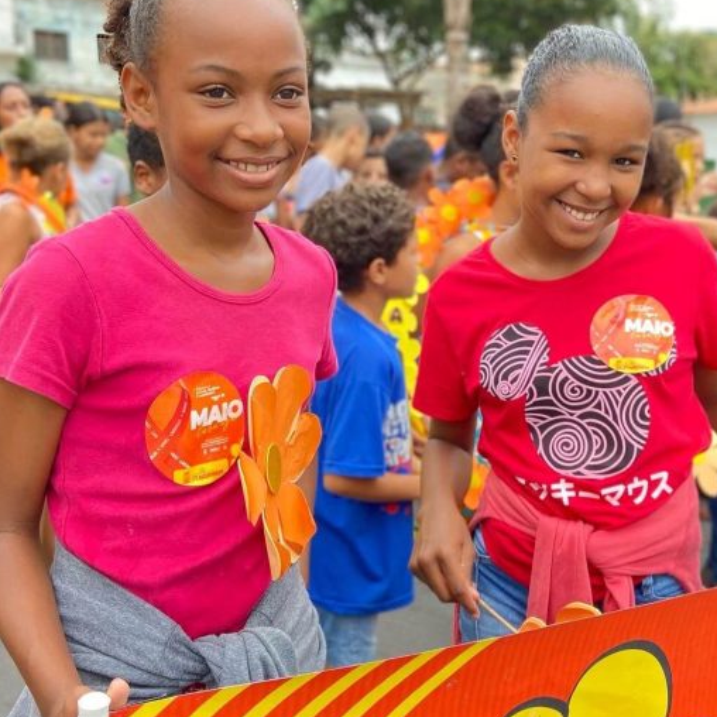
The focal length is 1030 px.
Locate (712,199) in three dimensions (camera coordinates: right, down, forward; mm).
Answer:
(2638, -1186, 7556)

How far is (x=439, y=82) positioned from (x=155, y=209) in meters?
37.3

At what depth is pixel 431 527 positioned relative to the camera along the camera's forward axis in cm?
204

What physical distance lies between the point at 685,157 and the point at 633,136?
3600 mm

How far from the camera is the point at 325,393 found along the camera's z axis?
2706mm

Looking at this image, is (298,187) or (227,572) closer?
(227,572)

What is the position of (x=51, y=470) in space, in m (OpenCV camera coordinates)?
(-0.41, 0.15, 1.40)

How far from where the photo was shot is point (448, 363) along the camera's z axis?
2.06 meters

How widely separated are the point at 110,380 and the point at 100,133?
575 centimetres

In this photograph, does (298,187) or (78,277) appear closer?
(78,277)

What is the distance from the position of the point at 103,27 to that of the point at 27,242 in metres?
3.15

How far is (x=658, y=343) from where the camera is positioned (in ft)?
6.21

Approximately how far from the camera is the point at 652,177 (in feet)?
10.8

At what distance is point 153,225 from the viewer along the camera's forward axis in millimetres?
1477

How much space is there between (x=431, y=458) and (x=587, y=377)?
43 centimetres

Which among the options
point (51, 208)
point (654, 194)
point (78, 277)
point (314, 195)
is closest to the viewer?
point (78, 277)

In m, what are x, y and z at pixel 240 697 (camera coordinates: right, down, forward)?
(-0.15, 0.44, 1.35)

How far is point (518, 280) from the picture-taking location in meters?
1.95

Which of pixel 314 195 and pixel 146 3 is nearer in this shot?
pixel 146 3

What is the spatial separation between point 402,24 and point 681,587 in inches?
1051

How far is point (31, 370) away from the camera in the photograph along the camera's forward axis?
1305mm

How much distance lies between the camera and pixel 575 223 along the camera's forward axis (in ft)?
6.00

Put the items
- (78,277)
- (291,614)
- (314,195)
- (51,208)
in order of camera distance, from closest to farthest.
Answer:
1. (78,277)
2. (291,614)
3. (51,208)
4. (314,195)
